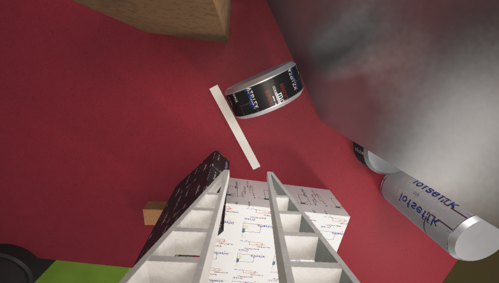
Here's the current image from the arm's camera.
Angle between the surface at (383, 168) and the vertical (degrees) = 90
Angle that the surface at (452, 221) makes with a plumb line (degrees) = 0
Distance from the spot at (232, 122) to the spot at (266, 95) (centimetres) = 10
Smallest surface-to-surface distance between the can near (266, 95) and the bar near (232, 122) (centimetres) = 2
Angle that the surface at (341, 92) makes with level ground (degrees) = 90
